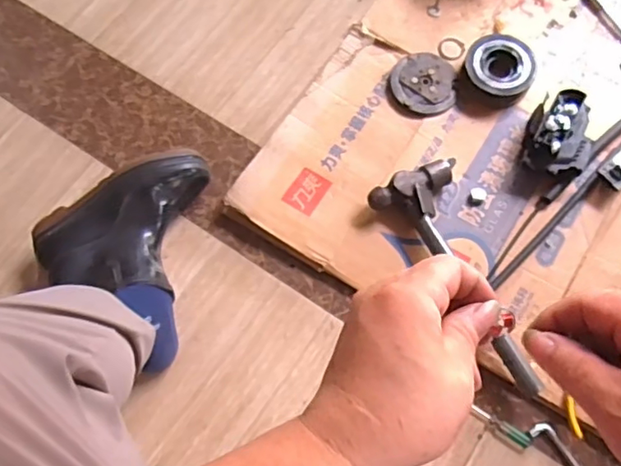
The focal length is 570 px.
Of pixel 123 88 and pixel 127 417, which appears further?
pixel 123 88

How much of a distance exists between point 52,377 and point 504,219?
0.627m

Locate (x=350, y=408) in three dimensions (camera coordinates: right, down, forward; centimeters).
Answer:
(1.8, 7.7, 25.1)

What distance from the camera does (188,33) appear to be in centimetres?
98.2

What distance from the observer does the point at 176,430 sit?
2.371 feet

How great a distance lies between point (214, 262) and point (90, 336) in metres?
0.373

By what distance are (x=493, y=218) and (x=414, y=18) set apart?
362 mm

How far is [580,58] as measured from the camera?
0.894 meters

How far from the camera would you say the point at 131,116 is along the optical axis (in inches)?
35.95

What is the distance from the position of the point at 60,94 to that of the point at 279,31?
367 mm

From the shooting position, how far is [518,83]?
83.5cm

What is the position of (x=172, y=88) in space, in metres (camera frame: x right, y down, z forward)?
(-0.218, -0.229, 0.933)

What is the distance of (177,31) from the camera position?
988 millimetres

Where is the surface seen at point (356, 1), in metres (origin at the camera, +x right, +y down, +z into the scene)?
(0.076, -0.382, 0.961)

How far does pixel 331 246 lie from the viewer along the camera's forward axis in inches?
30.91

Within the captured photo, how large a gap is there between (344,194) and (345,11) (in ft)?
1.094

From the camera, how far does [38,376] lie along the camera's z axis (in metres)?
0.332

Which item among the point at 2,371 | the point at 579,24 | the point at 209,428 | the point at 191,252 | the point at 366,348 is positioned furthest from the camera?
the point at 579,24

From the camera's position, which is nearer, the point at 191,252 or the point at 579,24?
the point at 191,252

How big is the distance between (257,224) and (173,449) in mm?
310

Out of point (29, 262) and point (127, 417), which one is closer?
point (127, 417)

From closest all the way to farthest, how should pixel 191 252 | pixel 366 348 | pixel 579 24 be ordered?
pixel 366 348
pixel 191 252
pixel 579 24

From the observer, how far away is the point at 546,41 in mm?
911
